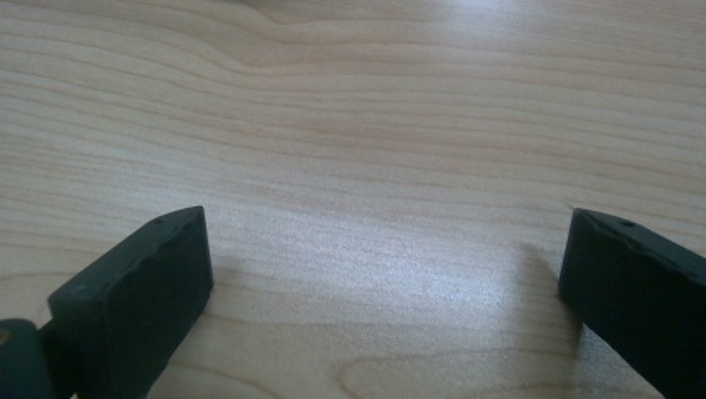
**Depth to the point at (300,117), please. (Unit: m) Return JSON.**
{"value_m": 0.124}

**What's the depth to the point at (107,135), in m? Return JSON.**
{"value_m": 0.120}

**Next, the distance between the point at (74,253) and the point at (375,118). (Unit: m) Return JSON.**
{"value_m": 0.099}

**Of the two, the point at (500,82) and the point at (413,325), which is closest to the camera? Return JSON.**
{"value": "point at (413,325)"}

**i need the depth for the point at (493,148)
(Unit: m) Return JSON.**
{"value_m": 0.118}

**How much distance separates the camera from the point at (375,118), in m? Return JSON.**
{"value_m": 0.124}

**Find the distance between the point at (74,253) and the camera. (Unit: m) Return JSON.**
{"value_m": 0.102}

